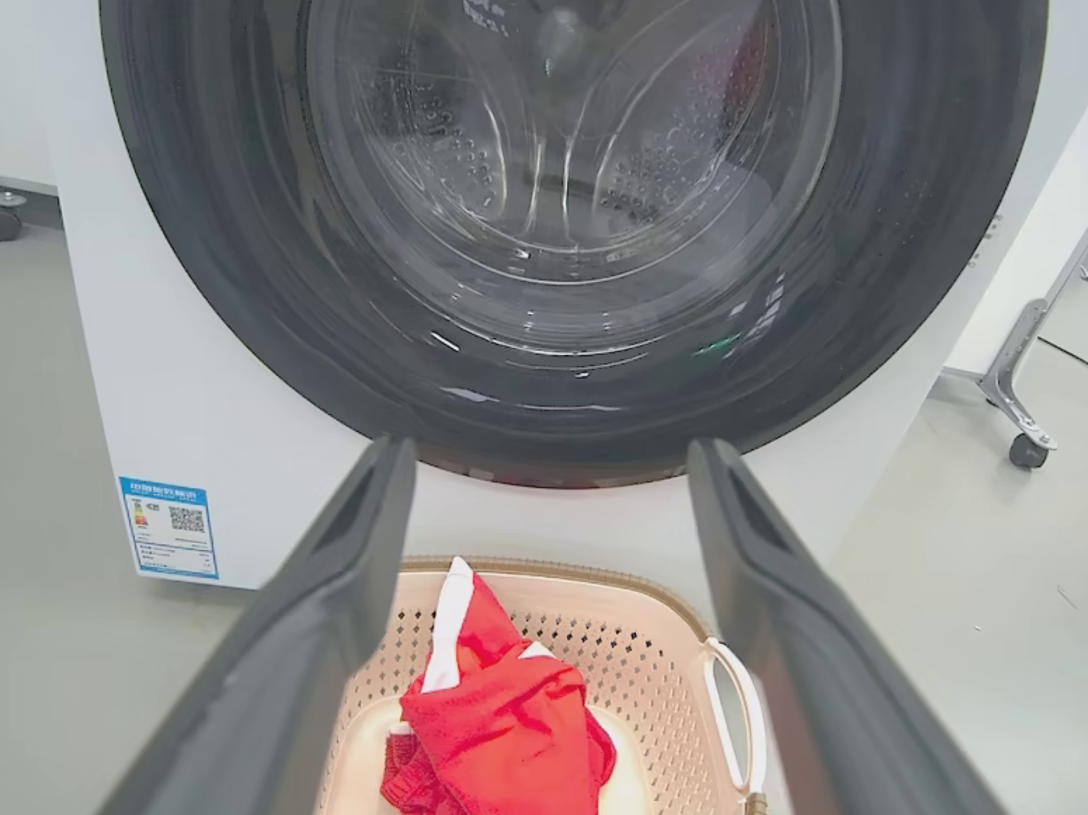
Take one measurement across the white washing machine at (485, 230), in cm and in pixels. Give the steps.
Actual span ≈ 49.0 cm
Edges: (68, 230), (987, 230)
Span in the image = 987 − 68 = 919 px
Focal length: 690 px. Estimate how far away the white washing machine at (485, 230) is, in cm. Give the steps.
Depth = focal length × actual span ÷ span in the image = 690 × 49.0 ÷ 919 = 36.8 cm
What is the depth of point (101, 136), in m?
0.344
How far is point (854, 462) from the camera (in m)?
0.445
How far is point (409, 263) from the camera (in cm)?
40.5
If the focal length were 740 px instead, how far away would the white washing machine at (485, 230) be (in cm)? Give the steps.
Depth = focal length × actual span ÷ span in the image = 740 × 49.0 ÷ 919 = 39.5 cm
